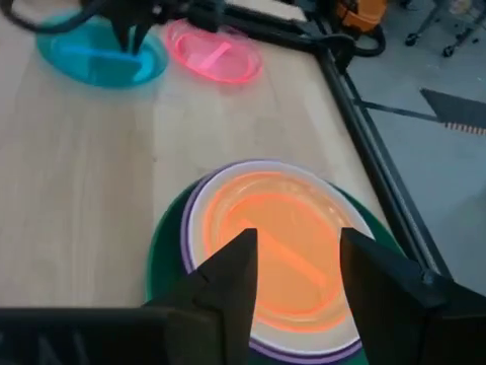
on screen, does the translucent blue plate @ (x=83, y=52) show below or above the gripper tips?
above

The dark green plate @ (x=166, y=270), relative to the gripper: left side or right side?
left

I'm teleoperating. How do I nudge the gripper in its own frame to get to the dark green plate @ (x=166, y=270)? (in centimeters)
left by 8.6; down by 9.1; forward by 11.1

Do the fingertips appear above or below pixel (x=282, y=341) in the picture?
above

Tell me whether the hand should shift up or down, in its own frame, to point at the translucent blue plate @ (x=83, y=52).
up

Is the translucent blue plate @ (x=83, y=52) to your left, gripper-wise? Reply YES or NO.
YES

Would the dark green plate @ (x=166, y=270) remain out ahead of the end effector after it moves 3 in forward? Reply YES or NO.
YES

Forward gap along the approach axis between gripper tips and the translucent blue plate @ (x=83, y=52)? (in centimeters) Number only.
34.8

